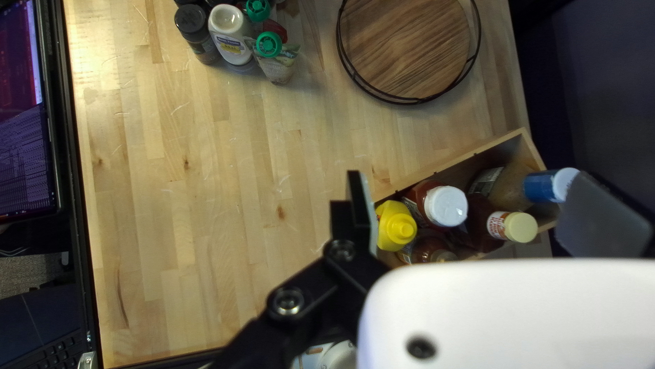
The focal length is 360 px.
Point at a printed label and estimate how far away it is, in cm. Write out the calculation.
Position in the image: (496, 218)
Endpoints: (497, 238), (498, 211)
Span in pixels = √((498 − 497)² + (238 − 211)²) = 27 px
Actual span ≈ 3.3 cm
Distance from the camera = focal length × actual span / span in pixels = 360 × 3.3 / 27 = 44.0 cm
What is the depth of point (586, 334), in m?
0.068
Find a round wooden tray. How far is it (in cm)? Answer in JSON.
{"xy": [403, 39], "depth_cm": 60.4}
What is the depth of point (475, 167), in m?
0.599
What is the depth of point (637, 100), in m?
0.615
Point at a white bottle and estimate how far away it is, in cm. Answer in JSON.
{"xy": [228, 23], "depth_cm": 47.4}
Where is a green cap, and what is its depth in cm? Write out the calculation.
Position in the image: (269, 41)
Endpoints: (256, 44), (282, 44)
Span in pixels = 282 − 256 = 26 px
Actual span ≈ 3.3 cm
Distance from the camera = focal length × actual span / span in pixels = 360 × 3.3 / 26 = 45.7 cm
